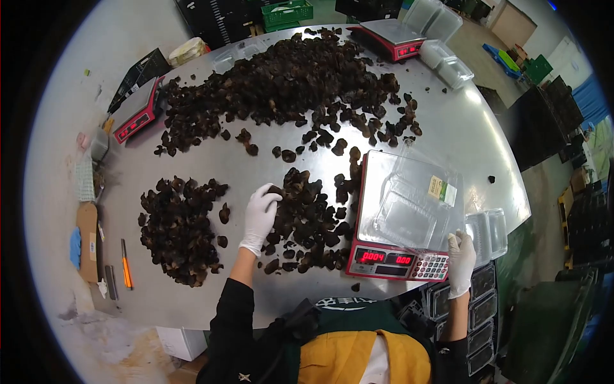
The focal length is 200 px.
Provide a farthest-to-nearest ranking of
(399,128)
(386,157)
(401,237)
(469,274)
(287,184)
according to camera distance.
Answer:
(399,128), (287,184), (386,157), (401,237), (469,274)

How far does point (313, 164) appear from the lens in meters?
0.564

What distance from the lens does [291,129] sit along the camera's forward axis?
1.951 ft

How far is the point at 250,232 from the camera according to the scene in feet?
1.277

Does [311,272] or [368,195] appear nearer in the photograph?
[368,195]

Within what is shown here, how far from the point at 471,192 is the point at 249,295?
757 mm

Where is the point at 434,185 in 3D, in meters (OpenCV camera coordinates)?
(0.285, -0.042, 0.451)

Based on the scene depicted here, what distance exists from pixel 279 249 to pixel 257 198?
16.3cm

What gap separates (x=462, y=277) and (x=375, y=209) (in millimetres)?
246

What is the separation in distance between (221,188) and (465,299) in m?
0.683

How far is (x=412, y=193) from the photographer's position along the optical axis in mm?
442

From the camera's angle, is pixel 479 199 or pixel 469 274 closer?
pixel 469 274

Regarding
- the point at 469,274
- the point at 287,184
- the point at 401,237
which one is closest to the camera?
the point at 469,274

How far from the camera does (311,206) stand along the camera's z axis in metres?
0.515

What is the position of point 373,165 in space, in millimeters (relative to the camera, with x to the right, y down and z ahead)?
(119, -88, 456)

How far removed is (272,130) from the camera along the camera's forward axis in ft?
1.955

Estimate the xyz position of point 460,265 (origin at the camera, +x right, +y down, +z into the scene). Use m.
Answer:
(0.260, 0.122, 0.297)

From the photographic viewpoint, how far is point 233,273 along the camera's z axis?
1.194 ft

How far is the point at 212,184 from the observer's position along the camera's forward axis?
0.537m

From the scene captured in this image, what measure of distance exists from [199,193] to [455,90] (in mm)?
1153

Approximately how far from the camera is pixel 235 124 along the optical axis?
1.976 feet

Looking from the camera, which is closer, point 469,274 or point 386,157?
point 469,274

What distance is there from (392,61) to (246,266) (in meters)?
0.969
